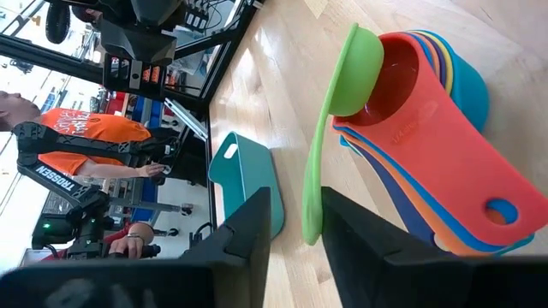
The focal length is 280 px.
According to the wrist camera, the small green plastic cup at (353, 60) sits relative to the claw's center line at 0.051 meters up.
The left-right offset of the small green plastic cup at (353, 60) with respect to the end effector is 0.026 meters right.
Looking down the gripper's axis, the fingertips are behind the small green plastic cup at (353, 60) by 0.035 meters.
